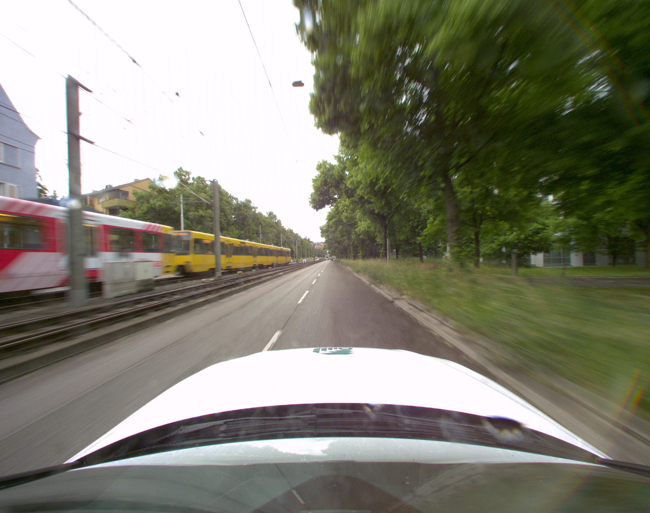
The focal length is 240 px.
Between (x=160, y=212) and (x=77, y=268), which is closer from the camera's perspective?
(x=77, y=268)

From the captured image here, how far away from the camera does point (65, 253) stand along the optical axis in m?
9.26

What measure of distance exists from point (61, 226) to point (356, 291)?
44.9ft

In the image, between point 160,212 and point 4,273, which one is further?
point 160,212

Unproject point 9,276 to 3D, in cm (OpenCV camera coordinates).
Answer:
(-1008, 65, 765)

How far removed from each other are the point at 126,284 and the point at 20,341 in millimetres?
6863

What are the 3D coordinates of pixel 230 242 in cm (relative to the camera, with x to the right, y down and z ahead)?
(-959, -123, 2360)

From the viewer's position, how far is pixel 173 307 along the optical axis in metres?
7.37

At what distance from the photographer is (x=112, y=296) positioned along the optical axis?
940 centimetres

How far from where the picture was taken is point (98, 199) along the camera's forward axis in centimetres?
4366

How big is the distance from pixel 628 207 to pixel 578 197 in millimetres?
1914

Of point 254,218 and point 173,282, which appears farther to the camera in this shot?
point 254,218

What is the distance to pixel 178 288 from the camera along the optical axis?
12.0 metres

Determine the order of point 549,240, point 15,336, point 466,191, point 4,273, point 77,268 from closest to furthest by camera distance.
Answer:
point 15,336 < point 4,273 < point 77,268 < point 466,191 < point 549,240

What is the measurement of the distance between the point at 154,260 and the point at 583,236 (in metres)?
29.0

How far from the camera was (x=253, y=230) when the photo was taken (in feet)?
213

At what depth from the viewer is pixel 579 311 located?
3.40 metres

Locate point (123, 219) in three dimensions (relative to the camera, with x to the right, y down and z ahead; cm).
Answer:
(-1009, -175, 1193)

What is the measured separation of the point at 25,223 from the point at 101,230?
2.46 metres

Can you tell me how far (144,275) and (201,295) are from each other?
387 centimetres

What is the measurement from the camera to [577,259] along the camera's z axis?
1198 inches

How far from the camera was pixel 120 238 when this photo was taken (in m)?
11.6

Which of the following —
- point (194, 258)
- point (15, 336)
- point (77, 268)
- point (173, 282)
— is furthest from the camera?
point (194, 258)
